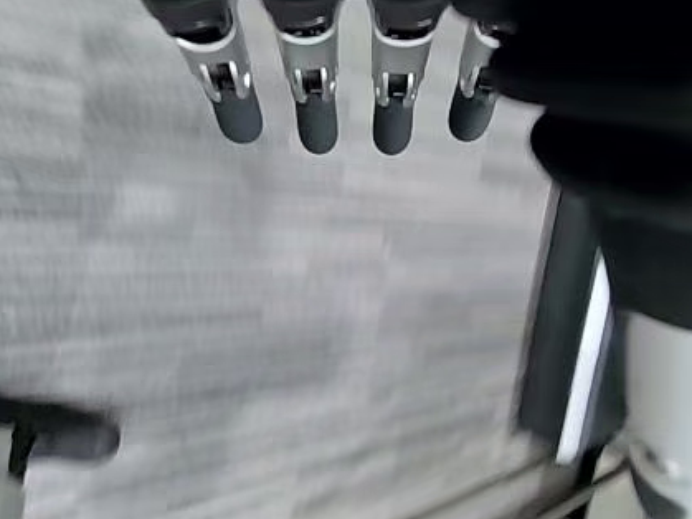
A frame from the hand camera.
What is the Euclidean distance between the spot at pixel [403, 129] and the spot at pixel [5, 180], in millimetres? 559 millimetres
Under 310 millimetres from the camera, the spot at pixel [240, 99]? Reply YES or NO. YES
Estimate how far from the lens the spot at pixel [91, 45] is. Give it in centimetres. 59.7 centimetres
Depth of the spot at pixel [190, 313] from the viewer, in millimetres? 717 millimetres
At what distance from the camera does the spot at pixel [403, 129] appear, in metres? 0.169 metres
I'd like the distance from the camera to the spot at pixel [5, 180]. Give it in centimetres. 58.2 centimetres
